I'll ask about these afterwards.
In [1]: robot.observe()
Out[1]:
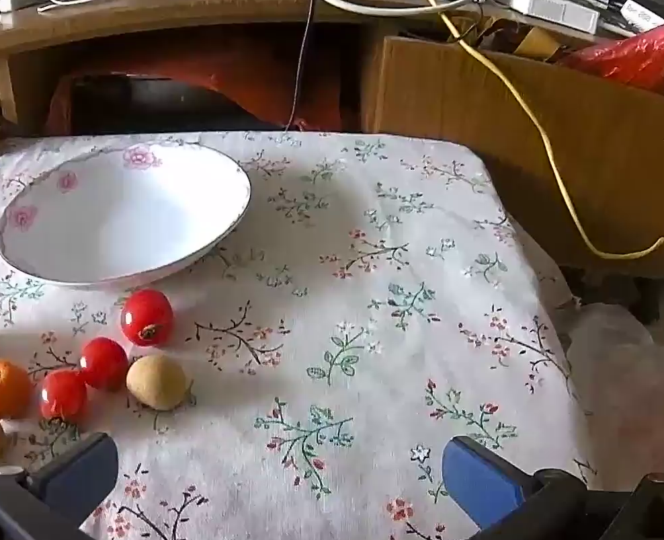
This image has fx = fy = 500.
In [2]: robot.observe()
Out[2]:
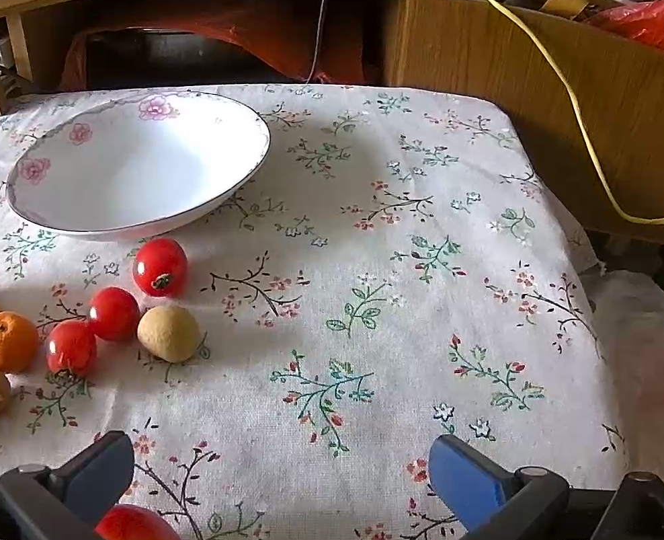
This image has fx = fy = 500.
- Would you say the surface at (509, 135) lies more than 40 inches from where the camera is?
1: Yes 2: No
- 2
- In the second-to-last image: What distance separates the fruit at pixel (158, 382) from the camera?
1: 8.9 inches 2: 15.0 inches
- 1
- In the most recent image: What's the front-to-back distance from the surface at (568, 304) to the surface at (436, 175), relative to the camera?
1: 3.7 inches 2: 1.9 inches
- 1
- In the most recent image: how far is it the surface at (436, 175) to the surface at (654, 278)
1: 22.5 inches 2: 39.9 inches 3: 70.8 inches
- 1
